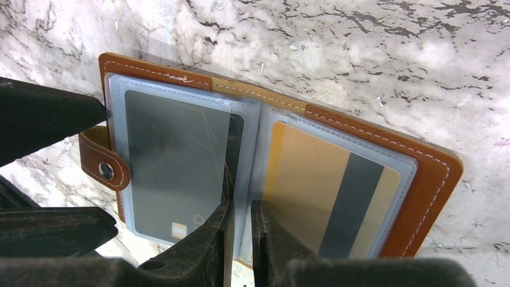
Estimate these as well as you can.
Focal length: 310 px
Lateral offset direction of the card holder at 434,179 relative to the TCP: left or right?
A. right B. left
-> A
